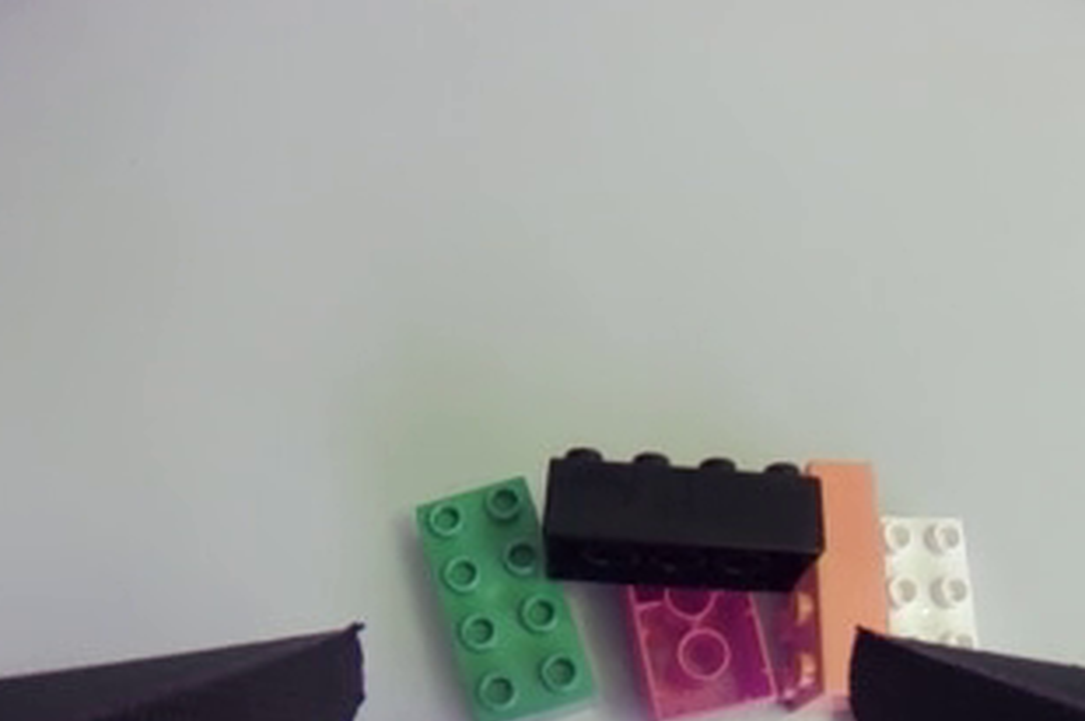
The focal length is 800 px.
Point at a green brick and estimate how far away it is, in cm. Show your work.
Position in the image: (502, 600)
Edges: (445, 622), (558, 587)
Apparent span = √((558 - 445)² + (622 - 587)²) = 118 px
Actual span ≈ 3.1 cm
Depth = focal length · actual span / apparent span = 800 · 3.1 / 118 = 21.0 cm
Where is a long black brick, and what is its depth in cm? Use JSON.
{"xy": [684, 512], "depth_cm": 17.4}
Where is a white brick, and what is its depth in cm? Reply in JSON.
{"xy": [936, 572], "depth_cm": 21.1}
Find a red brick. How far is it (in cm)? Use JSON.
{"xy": [708, 652], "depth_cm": 19.7}
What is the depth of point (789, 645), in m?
0.20
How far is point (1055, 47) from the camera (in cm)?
38.8
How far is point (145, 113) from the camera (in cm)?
31.2
